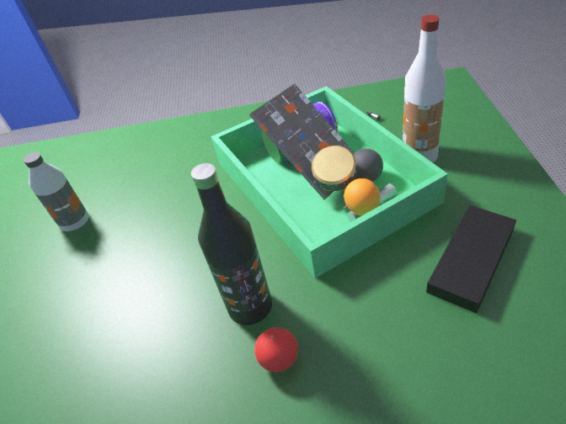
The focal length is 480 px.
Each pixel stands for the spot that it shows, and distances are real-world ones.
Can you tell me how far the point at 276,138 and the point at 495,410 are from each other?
0.584m

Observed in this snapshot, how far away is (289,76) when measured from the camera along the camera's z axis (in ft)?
9.225

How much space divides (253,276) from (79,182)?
1.966 feet

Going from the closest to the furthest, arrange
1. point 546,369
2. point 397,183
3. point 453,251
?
point 546,369 < point 453,251 < point 397,183

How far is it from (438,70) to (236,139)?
45.0cm

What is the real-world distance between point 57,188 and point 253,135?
40.7 cm

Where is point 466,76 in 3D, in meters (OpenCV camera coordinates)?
(0.471, -0.348, 1.204)

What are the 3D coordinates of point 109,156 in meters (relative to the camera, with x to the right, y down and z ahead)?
(-0.413, -0.132, 1.171)

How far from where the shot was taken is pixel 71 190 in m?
0.973

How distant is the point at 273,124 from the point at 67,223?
0.459 meters

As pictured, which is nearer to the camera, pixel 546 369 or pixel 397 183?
pixel 546 369

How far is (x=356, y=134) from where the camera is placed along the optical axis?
3.517 feet

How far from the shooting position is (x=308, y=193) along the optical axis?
98.0 centimetres

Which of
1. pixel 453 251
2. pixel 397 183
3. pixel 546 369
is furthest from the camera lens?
pixel 397 183

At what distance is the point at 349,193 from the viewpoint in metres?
0.848

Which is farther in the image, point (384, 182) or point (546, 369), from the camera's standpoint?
point (384, 182)

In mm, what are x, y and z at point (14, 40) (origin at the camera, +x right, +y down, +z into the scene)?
(-1313, -842, 2447)

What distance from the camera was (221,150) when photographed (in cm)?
100.9

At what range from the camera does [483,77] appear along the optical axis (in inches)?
99.62

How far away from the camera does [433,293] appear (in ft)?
2.517

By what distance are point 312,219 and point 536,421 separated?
496mm

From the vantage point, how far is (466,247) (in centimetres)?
79.4
